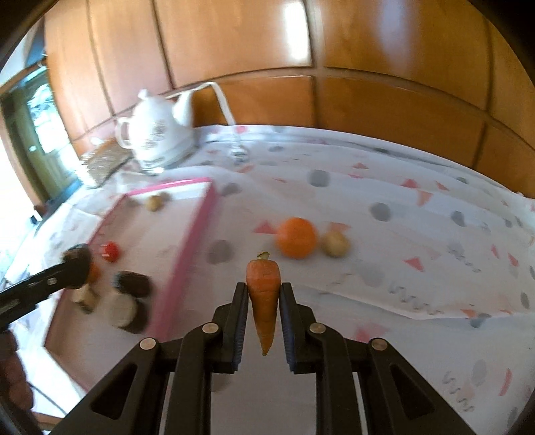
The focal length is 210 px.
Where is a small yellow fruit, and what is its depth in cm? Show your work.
Location: (335, 243)
Opposite edges: (325, 254), (344, 235)
Apparent size = √((344 - 325)² + (254 - 235)²) = 27 px
Actual size ≈ 2.7 cm
Distance from the camera = focal length × actual size / apparent size = 210 × 2.7 / 27 = 21.0 cm
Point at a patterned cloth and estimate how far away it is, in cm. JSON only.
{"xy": [366, 186], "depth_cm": 26.0}
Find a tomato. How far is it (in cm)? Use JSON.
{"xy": [108, 250], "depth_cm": 22.0}
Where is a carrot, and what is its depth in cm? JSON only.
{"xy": [262, 275], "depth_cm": 11.7}
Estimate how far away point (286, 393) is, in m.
0.120
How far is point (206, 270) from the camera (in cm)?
20.3
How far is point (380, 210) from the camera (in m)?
0.241
